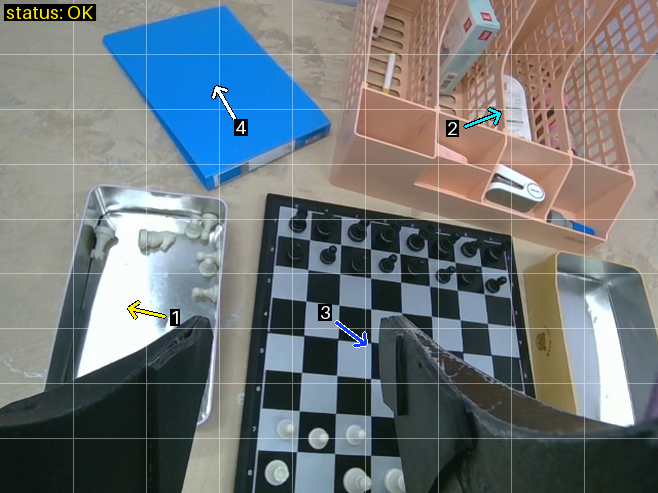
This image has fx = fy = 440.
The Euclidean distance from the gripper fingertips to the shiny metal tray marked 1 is 280 mm.
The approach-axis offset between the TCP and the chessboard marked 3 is 128 mm.
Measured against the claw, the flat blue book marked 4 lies left.
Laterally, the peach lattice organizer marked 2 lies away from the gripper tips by 203 mm right.
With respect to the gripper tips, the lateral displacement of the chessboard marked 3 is 45 mm right.
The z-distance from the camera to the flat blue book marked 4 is 486 mm.
